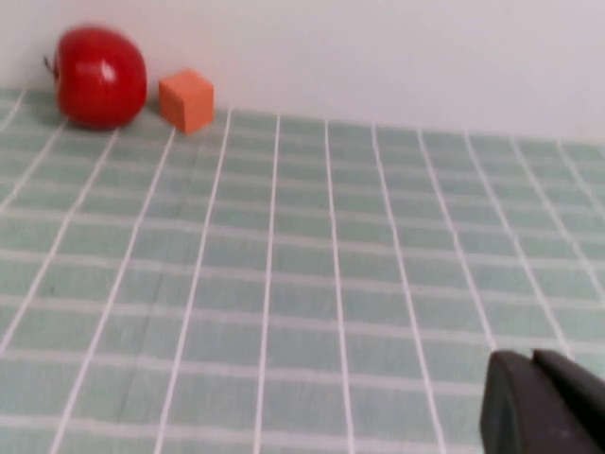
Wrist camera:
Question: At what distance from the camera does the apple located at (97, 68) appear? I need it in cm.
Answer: 47.0 centimeters from the camera.

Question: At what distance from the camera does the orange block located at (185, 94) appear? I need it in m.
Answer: The camera is 0.516 meters from the orange block located at (185, 94).

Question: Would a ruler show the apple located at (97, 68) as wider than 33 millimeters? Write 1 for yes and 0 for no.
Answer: 1

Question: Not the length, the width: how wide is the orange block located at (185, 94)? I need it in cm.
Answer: Just about 4.8 centimeters.

